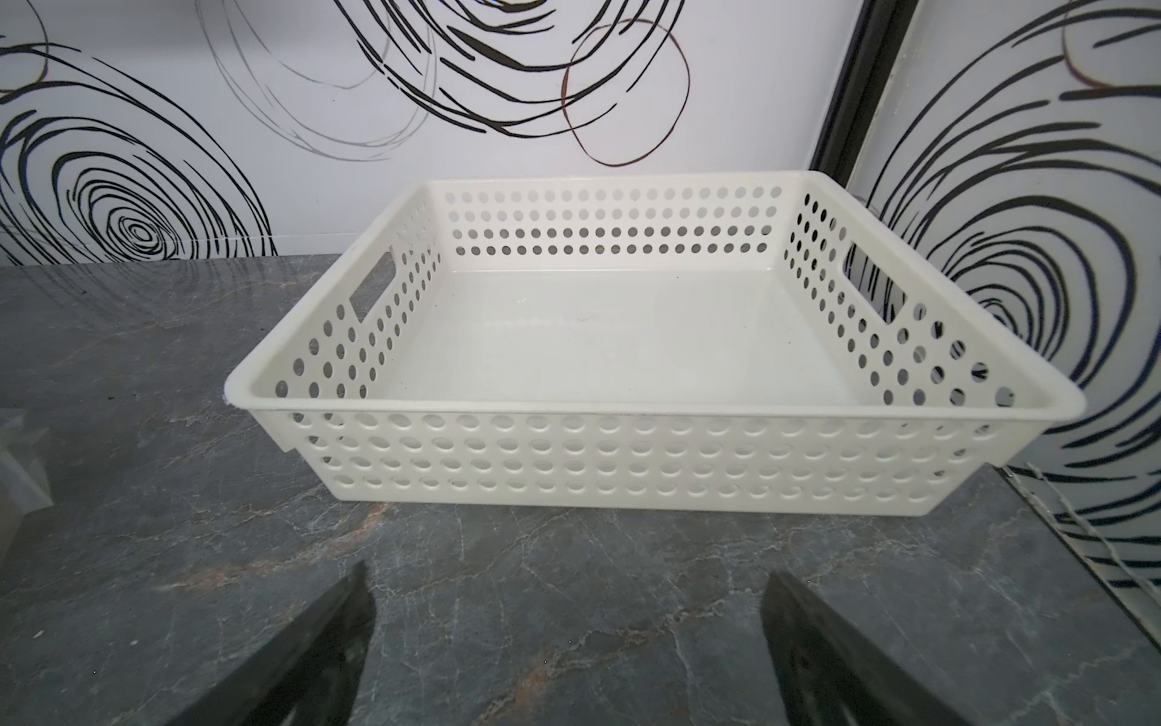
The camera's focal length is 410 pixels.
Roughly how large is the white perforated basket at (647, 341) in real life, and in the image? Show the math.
Actual size ≈ 34.1 cm
Opposite edges: (275, 327), (1029, 348)
Apparent size = sqrt((1029 - 275)^2 + (348 - 327)^2) = 754 px
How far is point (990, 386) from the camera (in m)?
0.177
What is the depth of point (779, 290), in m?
0.350
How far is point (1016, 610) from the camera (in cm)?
17.5
